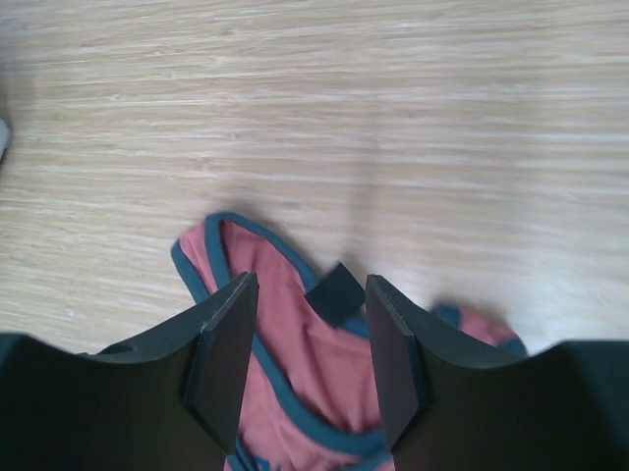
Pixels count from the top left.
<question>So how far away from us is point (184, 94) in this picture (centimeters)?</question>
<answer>Depth: 33.5 cm.</answer>
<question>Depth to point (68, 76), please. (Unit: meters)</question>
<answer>0.372 m from the camera.</answer>
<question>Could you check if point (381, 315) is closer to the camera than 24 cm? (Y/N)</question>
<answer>Y</answer>
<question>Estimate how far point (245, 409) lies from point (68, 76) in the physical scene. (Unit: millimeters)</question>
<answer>Roughly 358 mm in a straight line.</answer>
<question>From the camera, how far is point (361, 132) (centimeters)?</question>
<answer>29.2 cm or so.</answer>
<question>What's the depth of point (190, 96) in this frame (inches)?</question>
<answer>Its depth is about 13.1 in.</answer>
